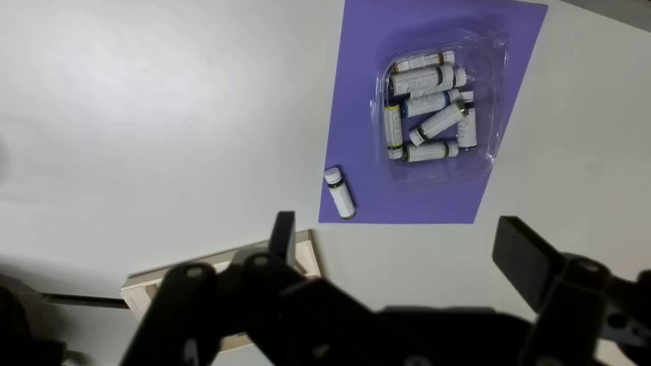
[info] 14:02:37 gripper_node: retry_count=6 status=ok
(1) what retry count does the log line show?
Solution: the log line shows a retry count of 6.
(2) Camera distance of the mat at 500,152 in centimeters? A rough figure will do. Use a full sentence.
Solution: From the lens, the mat at 500,152 is about 56 cm away.
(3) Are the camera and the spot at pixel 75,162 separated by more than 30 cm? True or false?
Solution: True.
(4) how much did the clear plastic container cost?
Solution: can't tell from the photo
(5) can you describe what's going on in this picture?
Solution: a dark gripper is reaching over a pale tabletop with a purple sheet on it. a clear plastic container on the sheet holds a bunch of small vials with white labels, and one more vial lies outside it. part of a wooden frame or box shows near the bottom left.
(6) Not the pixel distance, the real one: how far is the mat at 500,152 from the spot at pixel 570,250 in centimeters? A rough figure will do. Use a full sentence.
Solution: Going straight from the mat at 500,152 to the spot at pixel 570,250 covers 28 cm.
